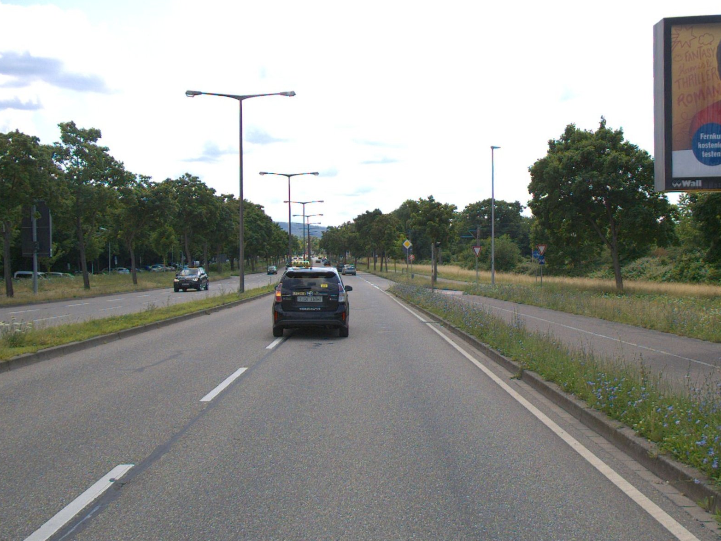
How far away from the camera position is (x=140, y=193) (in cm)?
5627

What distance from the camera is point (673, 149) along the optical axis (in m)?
12.5

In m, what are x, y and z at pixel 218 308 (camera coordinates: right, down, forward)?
(-5.15, 1.31, 27.12)

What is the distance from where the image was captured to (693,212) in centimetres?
4432

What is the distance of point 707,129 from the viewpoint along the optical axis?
12.6 m

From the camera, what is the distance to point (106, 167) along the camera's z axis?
178 ft

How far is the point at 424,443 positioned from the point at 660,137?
8612 millimetres

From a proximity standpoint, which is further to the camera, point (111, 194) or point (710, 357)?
point (111, 194)

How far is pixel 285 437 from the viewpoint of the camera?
691 centimetres

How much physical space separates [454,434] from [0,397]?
18.1 ft

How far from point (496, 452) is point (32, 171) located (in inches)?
1481

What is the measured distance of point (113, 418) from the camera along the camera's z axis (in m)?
7.79

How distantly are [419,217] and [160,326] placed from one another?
52.4 metres

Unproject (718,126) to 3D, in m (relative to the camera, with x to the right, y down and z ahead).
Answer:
(6.18, -2.37, 12.63)

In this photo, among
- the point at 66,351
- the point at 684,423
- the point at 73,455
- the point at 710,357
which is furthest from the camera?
the point at 66,351

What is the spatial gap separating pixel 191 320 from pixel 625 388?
16691mm

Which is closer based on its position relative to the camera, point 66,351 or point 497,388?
point 497,388

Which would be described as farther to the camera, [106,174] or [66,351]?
[106,174]

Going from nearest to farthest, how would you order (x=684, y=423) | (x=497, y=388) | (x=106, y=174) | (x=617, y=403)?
1. (x=684, y=423)
2. (x=617, y=403)
3. (x=497, y=388)
4. (x=106, y=174)

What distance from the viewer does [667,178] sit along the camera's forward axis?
12.6 m

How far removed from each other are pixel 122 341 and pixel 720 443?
13.1 m

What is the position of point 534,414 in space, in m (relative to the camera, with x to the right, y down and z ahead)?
(1.87, 1.48, 7.94)

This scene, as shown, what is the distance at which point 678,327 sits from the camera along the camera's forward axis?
1526 centimetres
